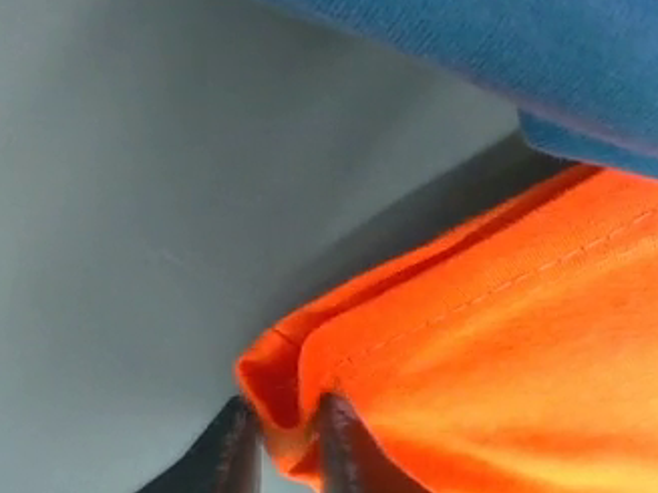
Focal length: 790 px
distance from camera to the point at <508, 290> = 14.0 cm
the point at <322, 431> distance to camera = 12.5 cm
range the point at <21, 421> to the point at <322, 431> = 6.2 cm
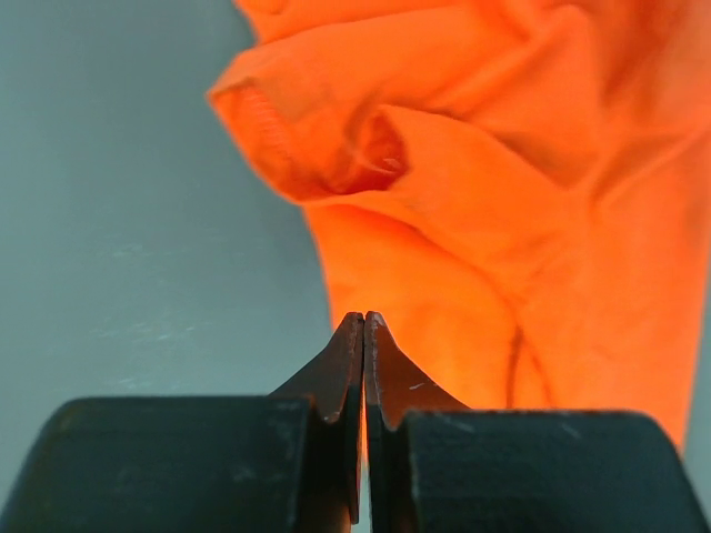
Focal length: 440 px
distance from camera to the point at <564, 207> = 17.6 cm
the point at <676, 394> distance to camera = 22.2 cm
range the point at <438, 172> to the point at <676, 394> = 18.0 cm
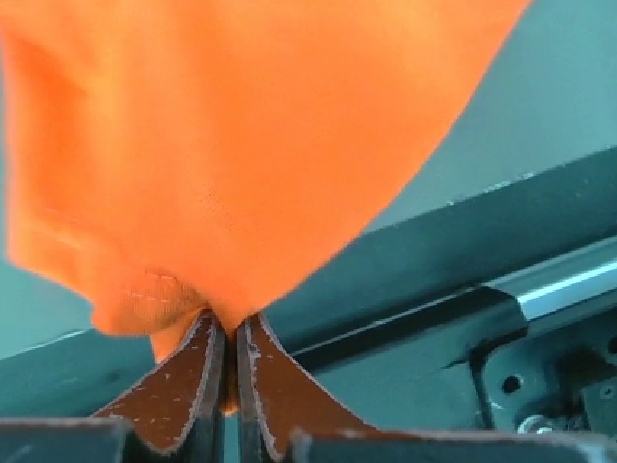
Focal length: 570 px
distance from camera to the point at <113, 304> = 16.3 cm
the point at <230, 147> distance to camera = 17.0 cm
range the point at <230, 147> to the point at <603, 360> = 15.6 cm
